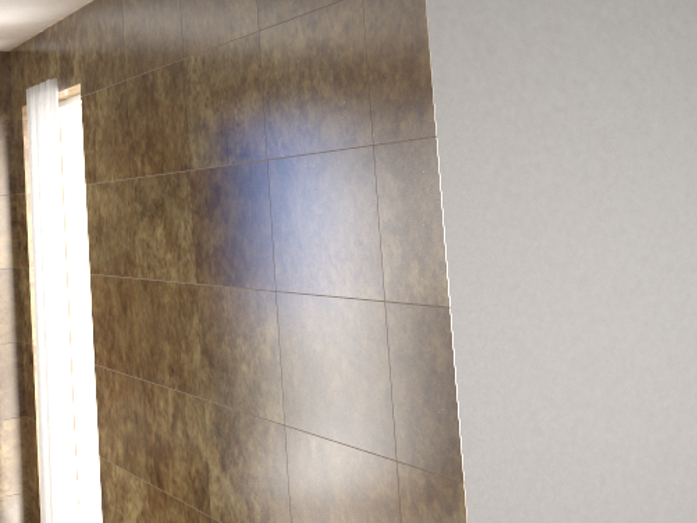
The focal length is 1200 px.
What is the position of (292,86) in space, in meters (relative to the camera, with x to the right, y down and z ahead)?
(-0.15, -0.46, 3.12)

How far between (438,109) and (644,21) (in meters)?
0.63

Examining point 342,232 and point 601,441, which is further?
point 342,232

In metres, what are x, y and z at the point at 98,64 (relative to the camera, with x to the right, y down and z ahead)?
(-0.97, -0.76, 4.59)

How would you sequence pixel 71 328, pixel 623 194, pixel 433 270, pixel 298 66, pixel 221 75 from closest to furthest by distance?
pixel 433 270
pixel 623 194
pixel 298 66
pixel 221 75
pixel 71 328

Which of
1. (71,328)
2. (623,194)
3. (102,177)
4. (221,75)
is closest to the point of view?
(623,194)

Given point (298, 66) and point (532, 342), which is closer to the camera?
point (532, 342)

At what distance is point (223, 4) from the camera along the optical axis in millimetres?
3478

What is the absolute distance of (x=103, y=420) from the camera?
4821 millimetres

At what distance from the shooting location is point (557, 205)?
8.84ft

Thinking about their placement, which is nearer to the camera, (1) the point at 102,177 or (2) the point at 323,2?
(2) the point at 323,2

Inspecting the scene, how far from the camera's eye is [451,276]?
2563mm

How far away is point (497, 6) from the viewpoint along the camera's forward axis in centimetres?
261

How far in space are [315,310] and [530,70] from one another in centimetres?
87

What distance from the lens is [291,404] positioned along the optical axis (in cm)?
329

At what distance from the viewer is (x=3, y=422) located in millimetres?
5914

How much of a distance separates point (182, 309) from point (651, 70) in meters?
1.80

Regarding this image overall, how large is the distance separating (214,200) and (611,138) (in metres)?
1.34

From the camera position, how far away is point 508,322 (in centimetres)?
263

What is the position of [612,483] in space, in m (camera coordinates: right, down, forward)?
(0.58, 0.48, 2.77)

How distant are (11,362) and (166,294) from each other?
83.8 inches

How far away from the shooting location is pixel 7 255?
19.3 feet

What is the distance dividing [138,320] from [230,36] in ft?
4.33
